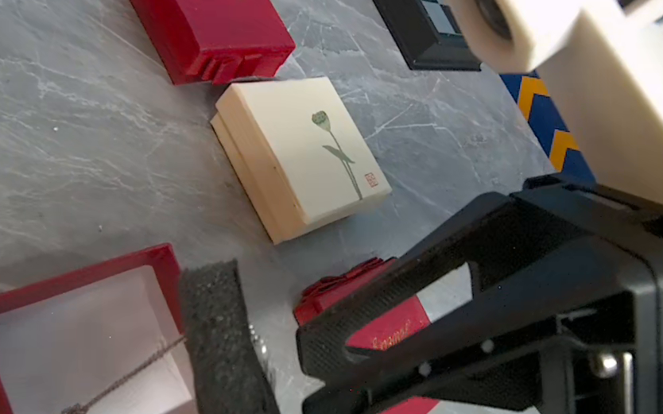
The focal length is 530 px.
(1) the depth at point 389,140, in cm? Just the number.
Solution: 45.3
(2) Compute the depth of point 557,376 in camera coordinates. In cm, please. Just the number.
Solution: 12.8
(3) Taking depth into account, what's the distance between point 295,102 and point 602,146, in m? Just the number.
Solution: 0.212
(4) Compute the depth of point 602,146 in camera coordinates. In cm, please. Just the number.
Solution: 14.8
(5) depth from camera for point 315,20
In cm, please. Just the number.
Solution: 46.4
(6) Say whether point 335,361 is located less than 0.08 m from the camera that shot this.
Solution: no
